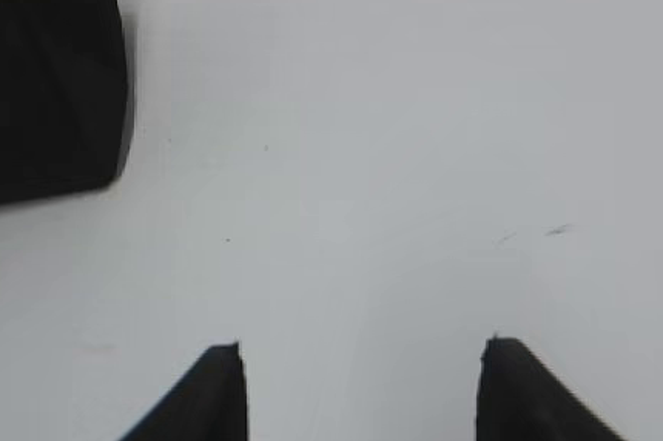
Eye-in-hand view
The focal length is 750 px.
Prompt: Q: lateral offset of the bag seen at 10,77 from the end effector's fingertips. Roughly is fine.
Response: 17 centimeters left.

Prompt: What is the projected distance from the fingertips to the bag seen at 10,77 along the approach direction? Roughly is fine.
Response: ~28 centimeters.

